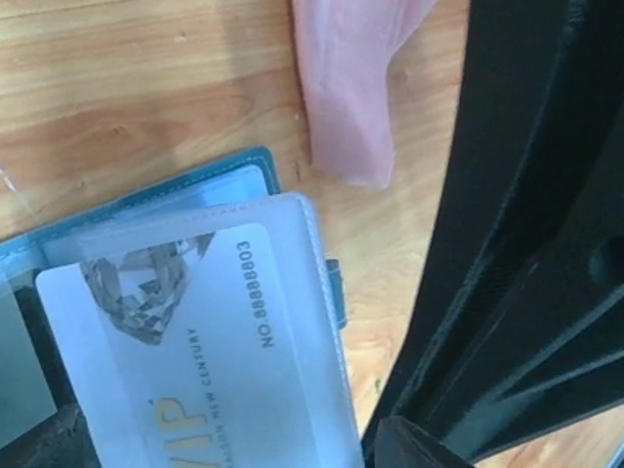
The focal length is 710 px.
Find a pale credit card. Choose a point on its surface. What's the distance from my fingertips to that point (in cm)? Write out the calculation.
Where the fingertips would meet: pixel (234, 426), depth: about 14.9 cm
Pale credit card: pixel (170, 313), depth: about 15.3 cm
Ahead = object depth - fingertip depth = 15.3 - 14.9 = 0.4 cm
Right of the fingertips: about -1.4 cm
Down from the fingertips: about -2.4 cm
Straight-line distance = sqrt(ahead^2 + right^2 + down^2) = sqrt(0.4^2 + (-1.4)^2 + (-2.4)^2) = 2.8 cm
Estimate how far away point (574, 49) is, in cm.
12.0
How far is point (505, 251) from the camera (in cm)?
14.7
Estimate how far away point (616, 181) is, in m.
0.119
